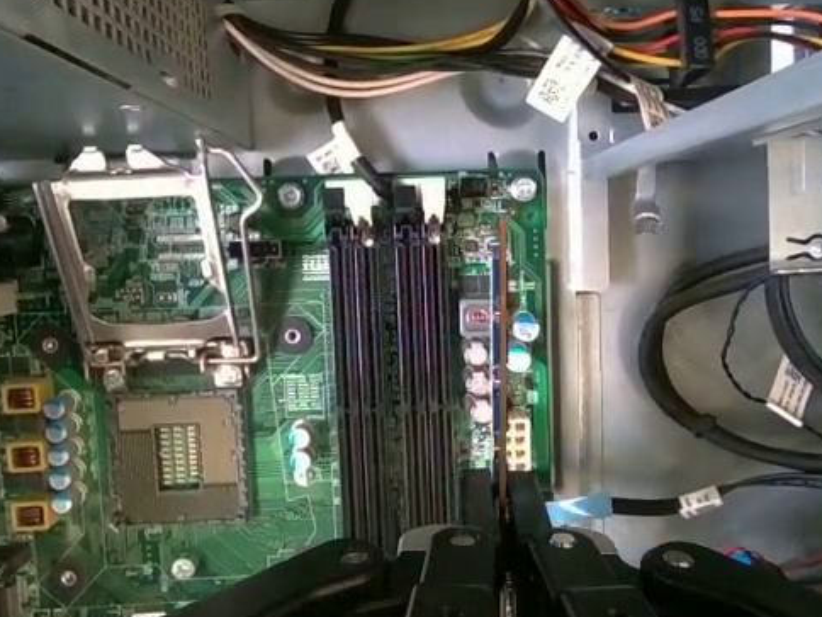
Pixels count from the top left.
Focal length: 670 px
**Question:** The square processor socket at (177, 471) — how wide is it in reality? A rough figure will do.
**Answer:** Around 4 centimeters, I'd say.

